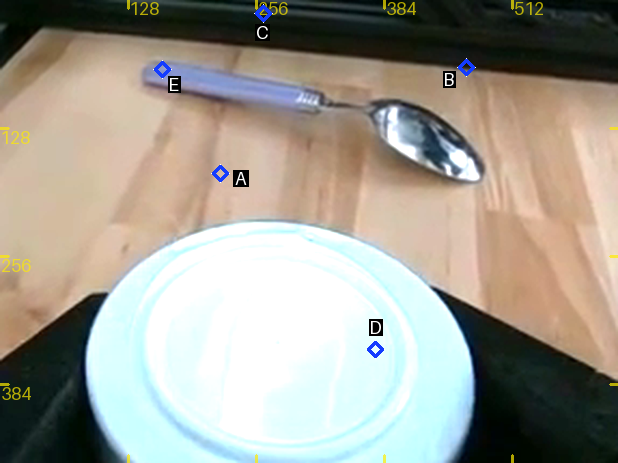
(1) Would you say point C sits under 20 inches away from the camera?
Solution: yep
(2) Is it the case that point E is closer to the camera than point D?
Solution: nope
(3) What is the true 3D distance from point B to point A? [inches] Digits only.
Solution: 5.8
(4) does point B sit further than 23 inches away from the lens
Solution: nope
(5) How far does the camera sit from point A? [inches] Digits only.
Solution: 11.1
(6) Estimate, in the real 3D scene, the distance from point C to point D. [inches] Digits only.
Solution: 12.0
